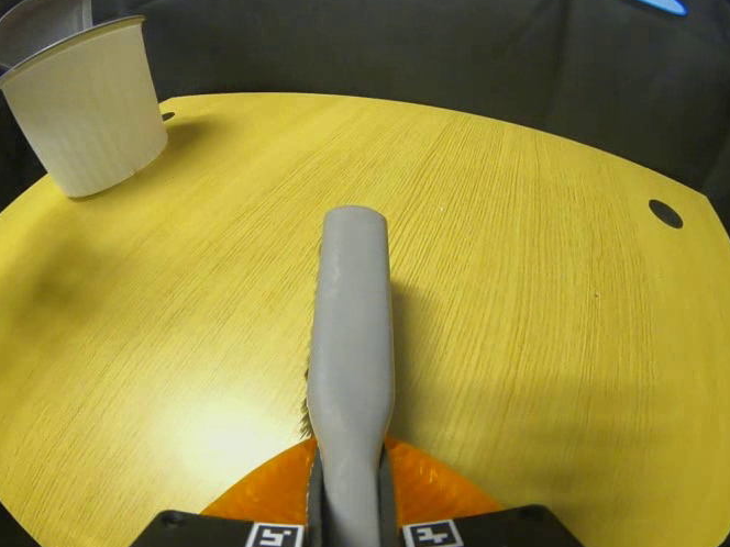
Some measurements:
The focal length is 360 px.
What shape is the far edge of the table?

curved, like an arc

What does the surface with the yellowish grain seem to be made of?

wood or wood laminate

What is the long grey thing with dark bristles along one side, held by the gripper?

a brush

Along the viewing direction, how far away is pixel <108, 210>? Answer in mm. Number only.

273

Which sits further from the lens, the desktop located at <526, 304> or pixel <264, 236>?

pixel <264, 236>

